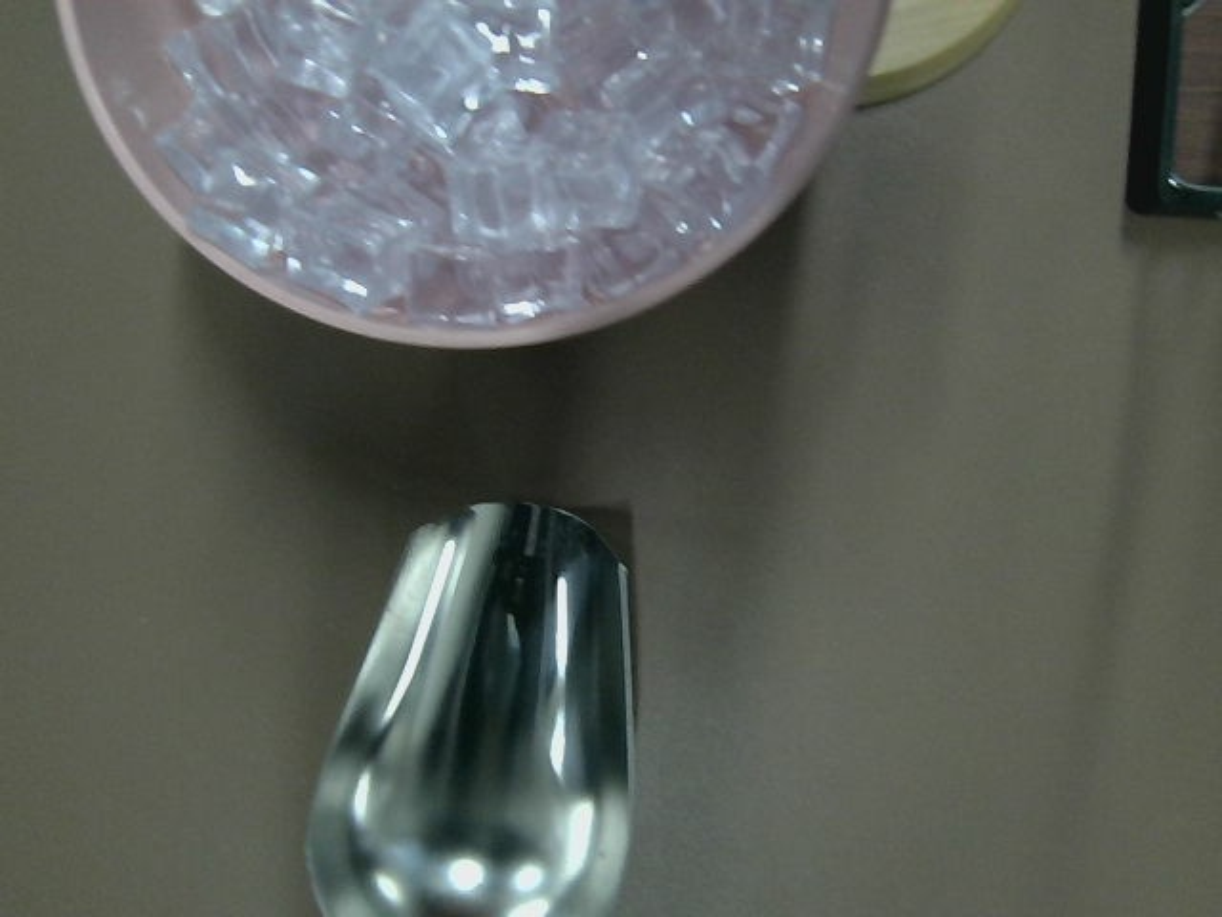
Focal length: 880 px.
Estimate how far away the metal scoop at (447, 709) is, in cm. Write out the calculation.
Physical span ≈ 9.5 cm
Edges: (344, 709), (634, 709)
Apparent span = 634 − 344 = 290 px
Distance from the camera = focal length × physical span ÷ apparent span = 880 × 9.5 ÷ 290 = 28.8 cm
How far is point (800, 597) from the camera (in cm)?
30.9
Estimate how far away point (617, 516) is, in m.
0.31
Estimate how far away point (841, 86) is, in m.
0.21
